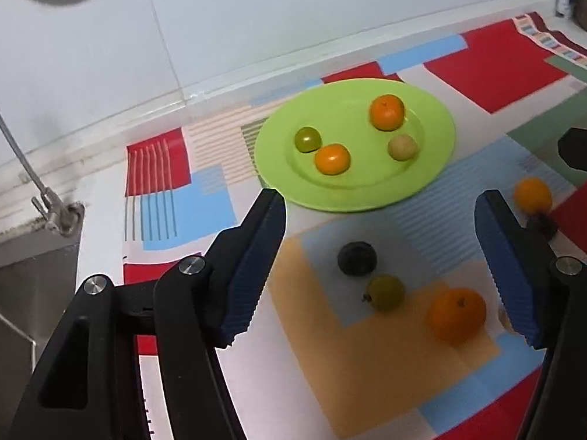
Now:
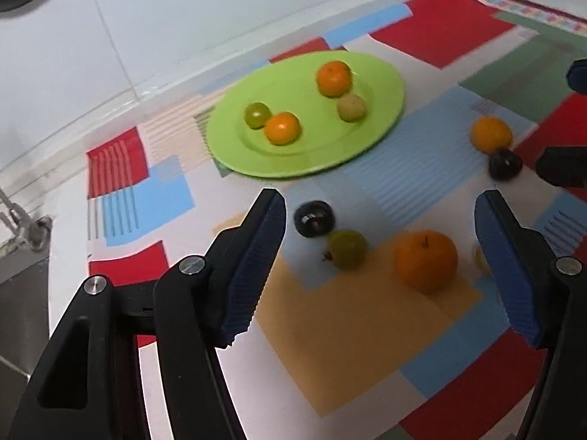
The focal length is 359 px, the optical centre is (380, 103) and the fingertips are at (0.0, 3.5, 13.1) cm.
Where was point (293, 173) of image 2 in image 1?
[339, 209]
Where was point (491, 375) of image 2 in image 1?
[496, 420]
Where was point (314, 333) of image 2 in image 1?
[344, 364]
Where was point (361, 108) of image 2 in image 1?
[411, 148]
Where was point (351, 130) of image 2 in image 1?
[400, 170]
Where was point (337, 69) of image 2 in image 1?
[392, 104]
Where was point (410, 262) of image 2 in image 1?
[443, 316]
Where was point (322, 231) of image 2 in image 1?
[364, 271]
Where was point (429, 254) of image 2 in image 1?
[462, 311]
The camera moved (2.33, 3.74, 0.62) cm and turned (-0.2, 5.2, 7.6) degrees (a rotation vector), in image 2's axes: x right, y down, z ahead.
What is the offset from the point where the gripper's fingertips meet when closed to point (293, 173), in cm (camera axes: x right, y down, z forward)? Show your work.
Match in image 1: (339, 209)
Lens distortion: small
Corrected for the turn = (339, 209) rotated by (0.2, -5.2, -7.6) degrees = (320, 216)
Shift in y = 216 − 173 = 43 px
Pixels from centre = 216 − 103 = 113 px
Depth = (focal length × move down − pixels from centre × move ahead) ÷ shift = (359 × 3.74 − 113 × 0.62) ÷ 43 = (1342.66 − 70.06) ÷ 43 = 1272.6 ÷ 43 = 29.6 cm
Right of the camera ≈ -7.4 cm
Down from the camera ≈ 6.0 cm
From the fingertips = (right, down, depth) − fingertips = (-7.4, 6.0, 29.6) − (0.0, 3.5, 13.1) = (-7.4, 2.5, 16.5) cm
If I closed now, would that point be between the fingertips? no
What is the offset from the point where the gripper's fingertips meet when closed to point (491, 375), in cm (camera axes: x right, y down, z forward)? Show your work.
Match in image 1: (496, 420)
Lens distortion: too large to triangulate
Estimated depth ≈ 15.2 cm
Right of the camera ≈ 6.3 cm
Down from the camera ≈ 15.3 cm
From the fingertips = (right, down, depth) − fingertips = (6.3, 15.3, 15.2) − (0.0, 3.5, 13.1) = (6.3, 11.8, 2.1) cm
If I closed now, would that point be between the fingertips? no
